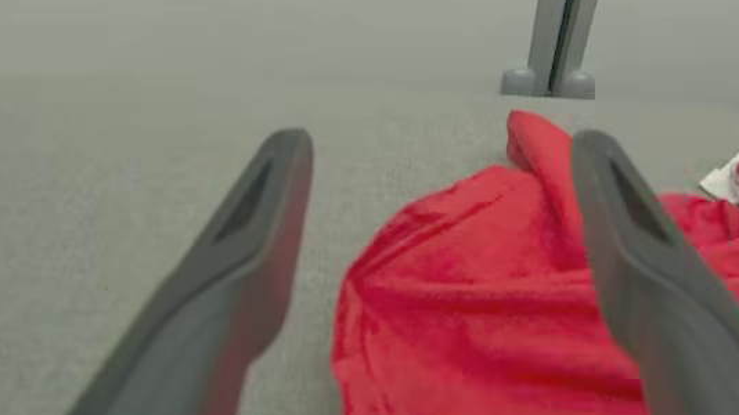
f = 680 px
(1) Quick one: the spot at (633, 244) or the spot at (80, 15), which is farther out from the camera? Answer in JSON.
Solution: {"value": "spot at (80, 15)"}
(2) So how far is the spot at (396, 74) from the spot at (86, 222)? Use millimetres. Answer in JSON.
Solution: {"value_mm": 495}
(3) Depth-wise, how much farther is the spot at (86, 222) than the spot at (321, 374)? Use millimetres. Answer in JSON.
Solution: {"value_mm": 71}
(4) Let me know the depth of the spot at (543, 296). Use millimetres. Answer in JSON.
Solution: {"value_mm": 253}
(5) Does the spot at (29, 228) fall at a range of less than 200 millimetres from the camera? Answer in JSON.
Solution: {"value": false}
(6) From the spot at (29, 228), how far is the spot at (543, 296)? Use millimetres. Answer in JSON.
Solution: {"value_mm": 234}
